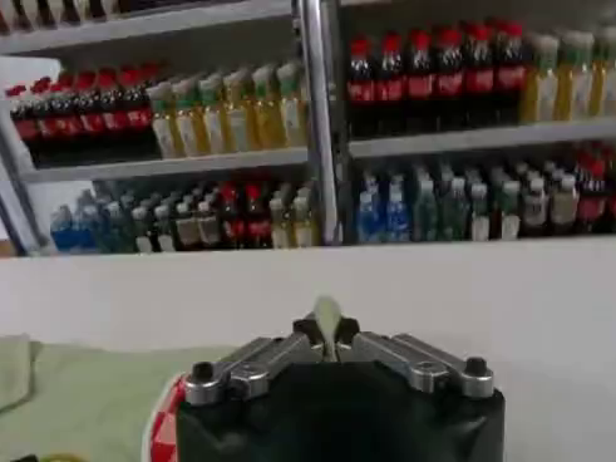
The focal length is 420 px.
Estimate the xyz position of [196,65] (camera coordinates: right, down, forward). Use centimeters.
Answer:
(-35.7, -52.6, 134.0)

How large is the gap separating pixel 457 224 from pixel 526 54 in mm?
441

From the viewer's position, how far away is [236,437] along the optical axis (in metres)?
0.121

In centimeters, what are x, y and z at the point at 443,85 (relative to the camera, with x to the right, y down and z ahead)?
(33.1, -35.3, 101.1)

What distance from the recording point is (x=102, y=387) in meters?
0.281

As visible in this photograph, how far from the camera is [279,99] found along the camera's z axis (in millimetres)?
1099

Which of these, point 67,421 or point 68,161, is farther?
point 68,161

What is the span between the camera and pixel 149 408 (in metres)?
0.258

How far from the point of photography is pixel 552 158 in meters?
1.187

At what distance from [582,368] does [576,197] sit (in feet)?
3.170

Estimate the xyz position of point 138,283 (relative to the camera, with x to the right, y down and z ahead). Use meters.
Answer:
(-0.163, 0.050, 0.400)

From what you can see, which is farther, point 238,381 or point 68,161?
point 68,161

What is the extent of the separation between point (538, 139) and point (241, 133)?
75.2 cm

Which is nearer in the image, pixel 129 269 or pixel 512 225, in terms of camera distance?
pixel 129 269

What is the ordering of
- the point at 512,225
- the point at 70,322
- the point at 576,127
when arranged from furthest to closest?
the point at 512,225 > the point at 576,127 > the point at 70,322

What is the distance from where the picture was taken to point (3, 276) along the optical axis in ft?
1.490

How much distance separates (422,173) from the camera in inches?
46.15

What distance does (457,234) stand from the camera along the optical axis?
1.136m

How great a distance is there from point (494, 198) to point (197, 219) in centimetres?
83.4

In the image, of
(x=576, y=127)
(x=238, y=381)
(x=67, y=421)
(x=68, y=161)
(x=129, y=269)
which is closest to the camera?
(x=238, y=381)

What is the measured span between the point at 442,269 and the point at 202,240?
999 mm

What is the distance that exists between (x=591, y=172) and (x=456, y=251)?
881mm

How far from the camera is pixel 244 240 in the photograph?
4.063 feet
